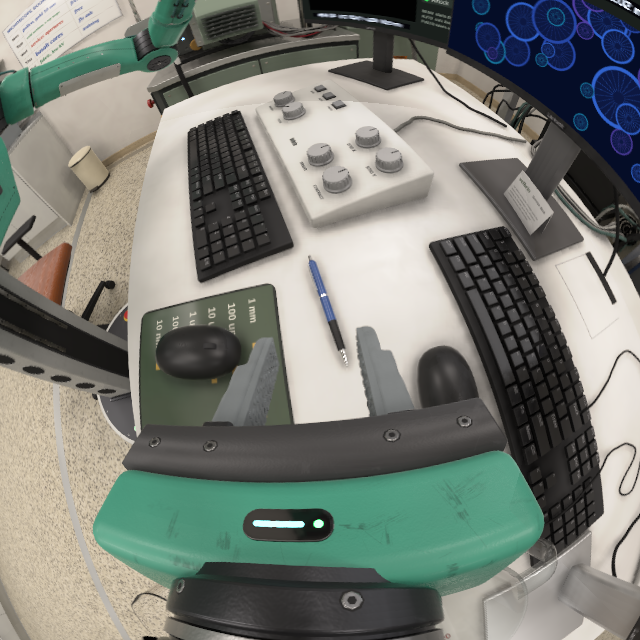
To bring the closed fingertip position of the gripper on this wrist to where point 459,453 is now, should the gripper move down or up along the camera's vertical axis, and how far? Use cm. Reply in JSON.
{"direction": "down", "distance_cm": 1.6}

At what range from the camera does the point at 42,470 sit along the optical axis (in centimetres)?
89.5

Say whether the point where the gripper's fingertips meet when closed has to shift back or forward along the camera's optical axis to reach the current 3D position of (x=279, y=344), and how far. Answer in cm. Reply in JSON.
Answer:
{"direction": "forward", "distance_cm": 13.6}

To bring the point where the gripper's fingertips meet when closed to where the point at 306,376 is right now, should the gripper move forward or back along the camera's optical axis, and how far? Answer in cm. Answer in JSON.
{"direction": "forward", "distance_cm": 12.3}

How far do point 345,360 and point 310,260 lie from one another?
12.7 centimetres

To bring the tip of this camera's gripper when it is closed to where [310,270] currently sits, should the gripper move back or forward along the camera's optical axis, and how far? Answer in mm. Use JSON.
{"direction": "forward", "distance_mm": 157}

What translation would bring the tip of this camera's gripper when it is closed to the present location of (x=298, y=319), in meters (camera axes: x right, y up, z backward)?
(-0.022, 0.016, -0.147)

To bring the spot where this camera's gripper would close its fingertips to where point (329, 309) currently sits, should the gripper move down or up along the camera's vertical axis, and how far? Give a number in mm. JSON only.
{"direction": "up", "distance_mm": 27}

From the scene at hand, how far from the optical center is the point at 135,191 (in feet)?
5.165

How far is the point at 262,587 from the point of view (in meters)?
0.028

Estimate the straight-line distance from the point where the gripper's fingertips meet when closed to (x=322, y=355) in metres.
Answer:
0.132

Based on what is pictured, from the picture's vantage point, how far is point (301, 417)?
27.2 centimetres

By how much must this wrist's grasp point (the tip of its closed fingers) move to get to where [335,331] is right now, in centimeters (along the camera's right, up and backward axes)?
(1.9, 0.4, -12.8)

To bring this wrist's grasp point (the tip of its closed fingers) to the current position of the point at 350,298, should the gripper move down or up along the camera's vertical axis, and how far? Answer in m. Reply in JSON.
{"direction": "up", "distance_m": 0.040}

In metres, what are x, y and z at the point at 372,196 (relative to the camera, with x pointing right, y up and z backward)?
(0.067, 0.158, -0.329)

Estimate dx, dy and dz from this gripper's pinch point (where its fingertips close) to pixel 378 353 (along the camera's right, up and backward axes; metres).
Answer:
(0.029, 0.000, 0.037)

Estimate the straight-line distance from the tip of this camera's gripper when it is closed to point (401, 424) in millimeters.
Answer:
98

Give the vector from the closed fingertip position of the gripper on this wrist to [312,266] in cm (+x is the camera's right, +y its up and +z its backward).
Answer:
(-0.7, 7.8, -15.9)
